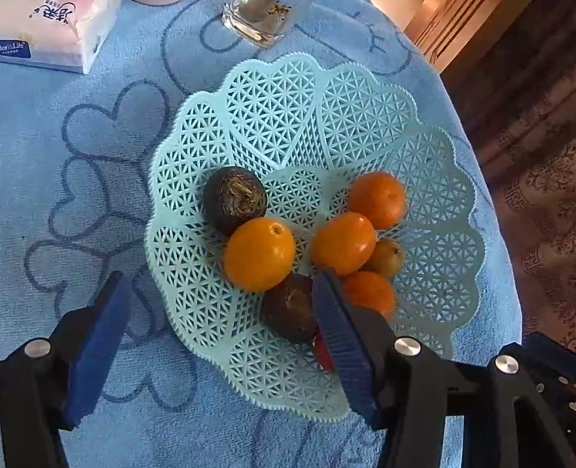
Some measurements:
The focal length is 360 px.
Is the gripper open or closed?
The gripper is open, with its two fingers spread apart.
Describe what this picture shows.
A gripper reaches over a scalloped lattice basket holding orange, dark and brownish round fruit-like items on a patterned blue cloth.
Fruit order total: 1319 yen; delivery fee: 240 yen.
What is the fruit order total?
1319 yen
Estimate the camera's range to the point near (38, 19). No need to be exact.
Roughly 16 centimetres.
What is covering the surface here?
A blue cloth with a stitched pattern
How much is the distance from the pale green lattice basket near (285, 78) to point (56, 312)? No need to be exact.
I'd say 20 centimetres.
